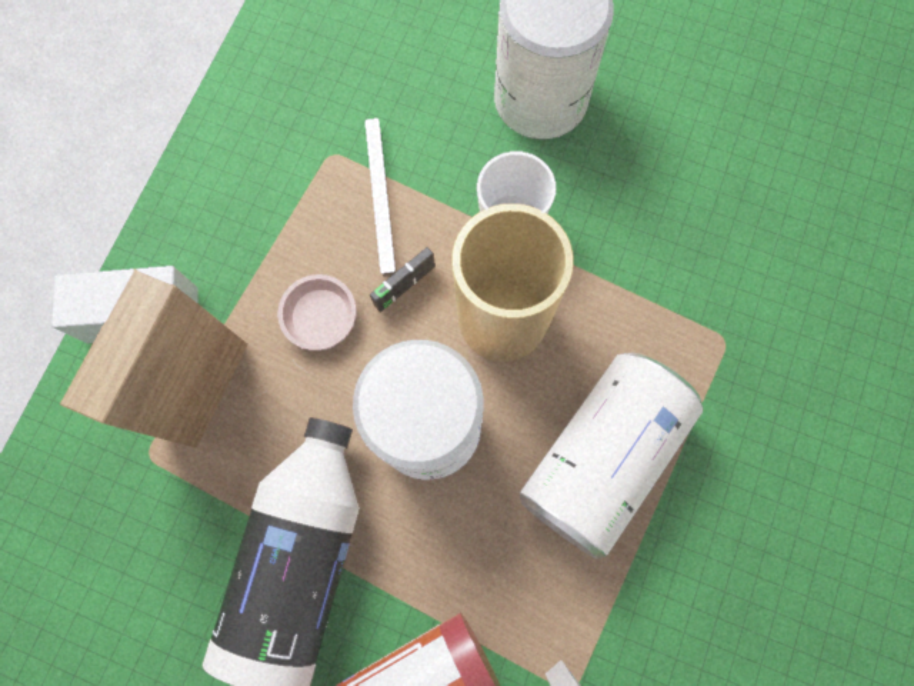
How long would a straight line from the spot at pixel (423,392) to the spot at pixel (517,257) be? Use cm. 13.4
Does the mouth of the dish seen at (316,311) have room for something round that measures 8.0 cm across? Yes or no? no
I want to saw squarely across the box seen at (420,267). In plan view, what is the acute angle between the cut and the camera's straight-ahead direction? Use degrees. 41
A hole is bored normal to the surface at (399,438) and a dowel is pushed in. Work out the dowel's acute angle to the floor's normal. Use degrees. 0
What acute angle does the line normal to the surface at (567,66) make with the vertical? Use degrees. 90
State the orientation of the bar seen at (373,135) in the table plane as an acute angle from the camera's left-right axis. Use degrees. 83
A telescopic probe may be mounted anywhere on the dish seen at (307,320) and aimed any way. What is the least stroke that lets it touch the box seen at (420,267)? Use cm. 1.2
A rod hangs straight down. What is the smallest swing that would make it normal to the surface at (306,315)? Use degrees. 0
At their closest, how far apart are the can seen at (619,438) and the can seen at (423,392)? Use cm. 4.1
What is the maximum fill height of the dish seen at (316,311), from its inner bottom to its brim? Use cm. 1.2
